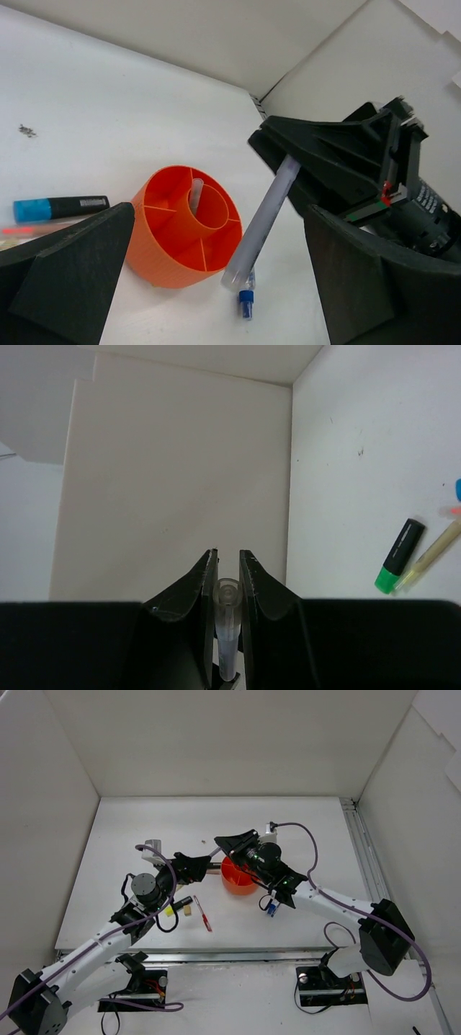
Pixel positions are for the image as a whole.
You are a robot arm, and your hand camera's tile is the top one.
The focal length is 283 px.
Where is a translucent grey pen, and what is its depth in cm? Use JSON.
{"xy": [259, 218], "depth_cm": 15.1}
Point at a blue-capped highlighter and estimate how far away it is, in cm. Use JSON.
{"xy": [59, 208], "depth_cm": 32.8}
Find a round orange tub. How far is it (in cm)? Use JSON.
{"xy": [155, 248], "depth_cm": 29.8}
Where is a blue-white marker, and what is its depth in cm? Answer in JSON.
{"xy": [246, 303], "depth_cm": 42.2}
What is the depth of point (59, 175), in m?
0.365
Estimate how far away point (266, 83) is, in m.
0.917
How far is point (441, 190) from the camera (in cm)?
65.1
